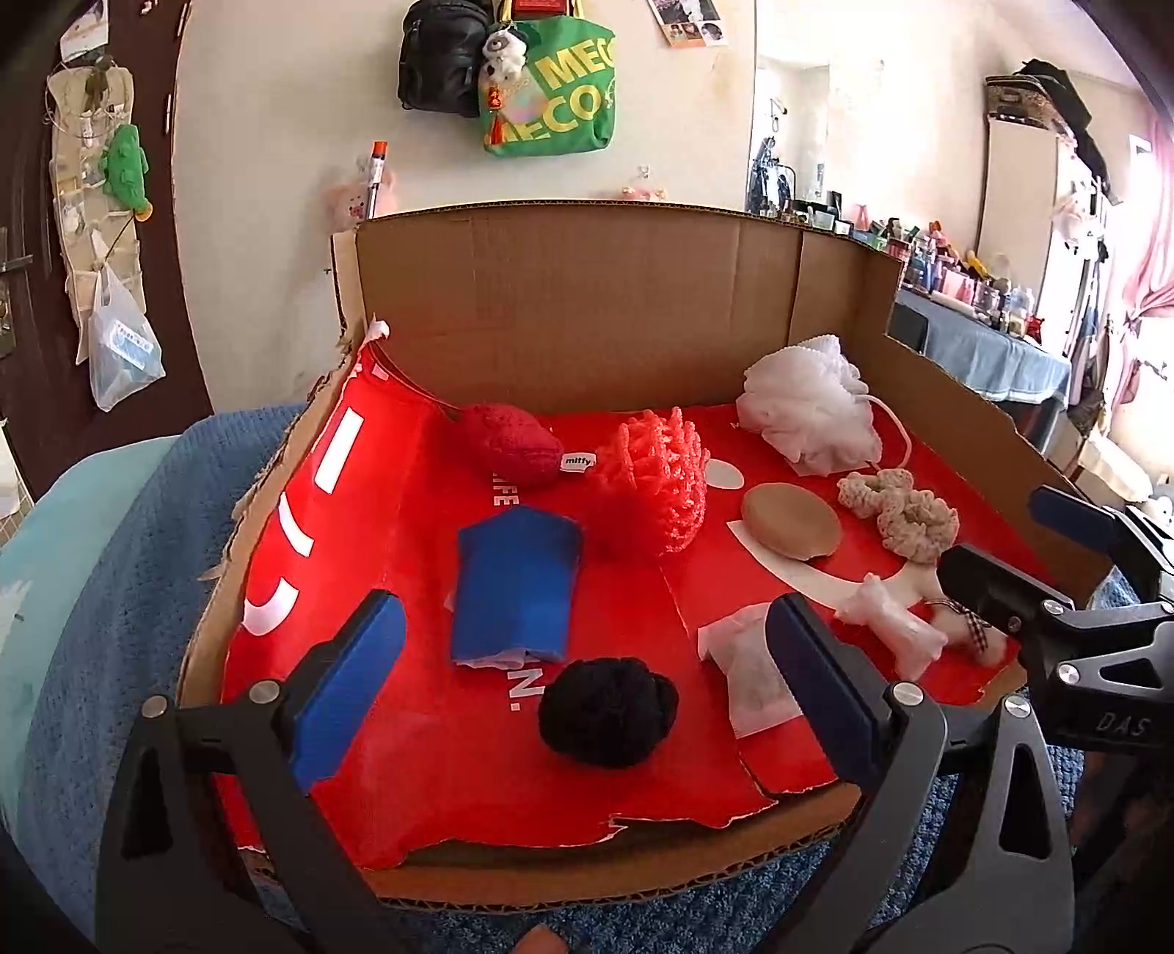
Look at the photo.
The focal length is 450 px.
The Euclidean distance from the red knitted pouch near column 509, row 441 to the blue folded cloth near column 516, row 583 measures 81 millimetres.
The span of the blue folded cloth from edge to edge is 43 millimetres.
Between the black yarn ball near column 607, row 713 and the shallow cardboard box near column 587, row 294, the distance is 220 millimetres.
